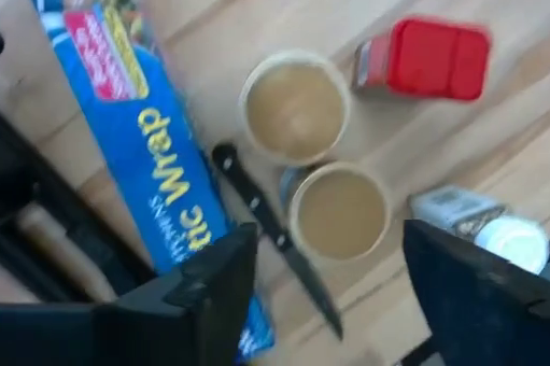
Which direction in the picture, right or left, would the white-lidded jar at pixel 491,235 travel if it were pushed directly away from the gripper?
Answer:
right
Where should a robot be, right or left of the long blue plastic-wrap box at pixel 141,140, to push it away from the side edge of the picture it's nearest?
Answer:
left
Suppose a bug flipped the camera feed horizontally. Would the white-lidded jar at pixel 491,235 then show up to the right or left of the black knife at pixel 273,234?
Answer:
left
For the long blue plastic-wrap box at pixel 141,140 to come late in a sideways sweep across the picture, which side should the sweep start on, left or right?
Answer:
right
